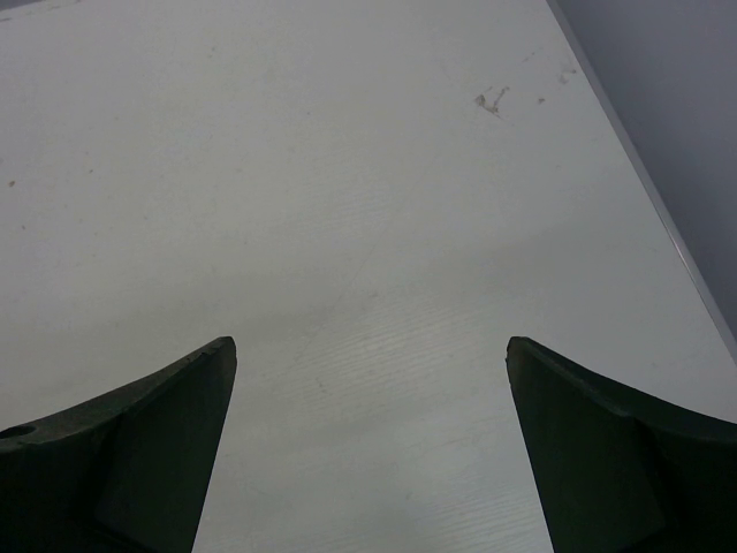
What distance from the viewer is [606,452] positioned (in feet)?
0.284

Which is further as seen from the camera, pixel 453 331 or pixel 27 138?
pixel 27 138

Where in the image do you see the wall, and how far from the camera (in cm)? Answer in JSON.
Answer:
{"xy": [691, 115], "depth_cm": 39.1}

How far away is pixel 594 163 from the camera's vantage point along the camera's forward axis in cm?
38.8

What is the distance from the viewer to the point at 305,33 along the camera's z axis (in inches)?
17.11

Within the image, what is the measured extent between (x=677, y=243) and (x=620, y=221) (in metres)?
0.049

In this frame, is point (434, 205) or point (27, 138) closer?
point (434, 205)

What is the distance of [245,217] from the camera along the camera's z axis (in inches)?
15.00

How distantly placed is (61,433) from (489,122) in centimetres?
39.9

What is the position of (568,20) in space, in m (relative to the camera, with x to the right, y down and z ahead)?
(0.203, -0.281, 0.478)

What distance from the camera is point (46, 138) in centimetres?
40.7

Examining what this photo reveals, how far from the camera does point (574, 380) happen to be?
0.335ft

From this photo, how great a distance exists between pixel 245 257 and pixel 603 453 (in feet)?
1.070

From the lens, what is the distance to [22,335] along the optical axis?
0.355 m

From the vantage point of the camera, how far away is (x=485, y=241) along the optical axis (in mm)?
370

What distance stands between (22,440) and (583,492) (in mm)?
104

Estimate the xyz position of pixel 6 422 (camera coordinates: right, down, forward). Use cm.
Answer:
(-27.7, 10.3, 33.4)

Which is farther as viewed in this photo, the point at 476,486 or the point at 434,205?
the point at 434,205
